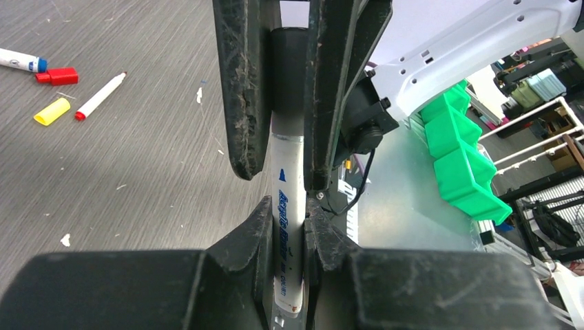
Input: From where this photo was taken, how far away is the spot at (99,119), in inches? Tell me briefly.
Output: Depth: 12.2 inches.
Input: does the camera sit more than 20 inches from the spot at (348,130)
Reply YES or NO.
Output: NO.
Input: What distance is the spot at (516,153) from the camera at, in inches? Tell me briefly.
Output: Close to 138.0 inches.
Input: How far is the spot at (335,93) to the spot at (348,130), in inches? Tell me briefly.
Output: My estimate is 12.9 inches.
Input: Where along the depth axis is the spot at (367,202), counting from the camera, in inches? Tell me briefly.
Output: Depth: 19.6 inches.
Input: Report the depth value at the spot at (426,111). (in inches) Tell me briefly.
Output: Estimated at 30.7 inches.
